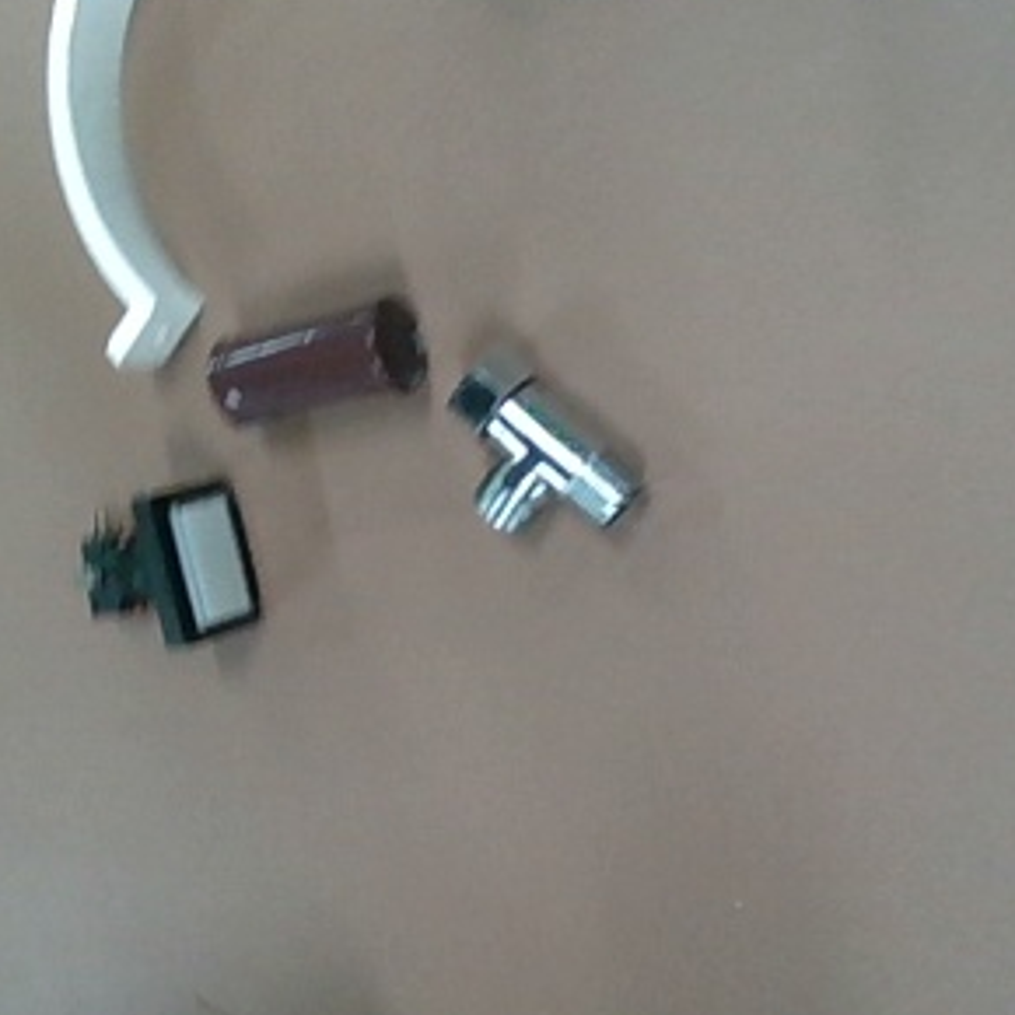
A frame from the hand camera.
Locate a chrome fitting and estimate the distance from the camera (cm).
(551, 453), 38.1 cm

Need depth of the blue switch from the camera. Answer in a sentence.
I'd need a view that shows the blue switch, and this one doesn't.

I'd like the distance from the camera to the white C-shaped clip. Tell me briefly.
Somewhere near 41.9 cm.

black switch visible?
Yes

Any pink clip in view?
No

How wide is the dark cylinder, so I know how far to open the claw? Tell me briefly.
About 2.6 cm across.

